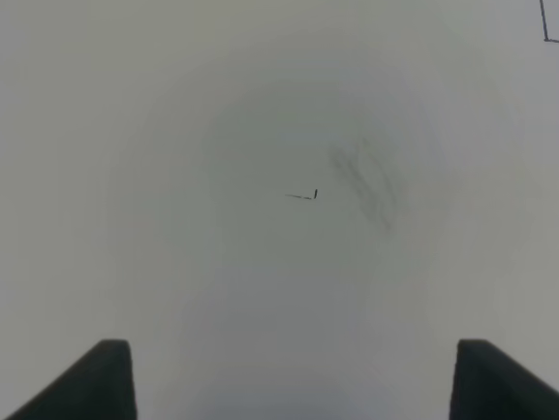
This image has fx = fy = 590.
> how far apart the point at [4, 403] and the point at [458, 159]
I need it in centimeters. Tell me briefly.
Roughly 33 cm in a straight line.
> For the point at [76, 109] and the point at [175, 413], which is farther from the camera? Tell me briefly.
The point at [76, 109] is farther.
> how far away is the point at [351, 411] from the camera in this shot
I need it in centimeters. Tell me briefly.
The depth is 34 cm.
> Guess how far the point at [4, 403] is from the lens. I need it in centimeters. Tell me briefly.
Close to 33 cm.
> Does the point at [86, 183] fall at a range of less than 90 cm from the camera?
yep
> what is distance of the point at [337, 289] to the camera
I need it in centimeters. Tell me briefly.
It's roughly 37 cm from the lens.
> Say the depth of the point at [458, 159]. I need it in centimeters. Tell me briefly.
The point at [458, 159] sits about 42 cm away.
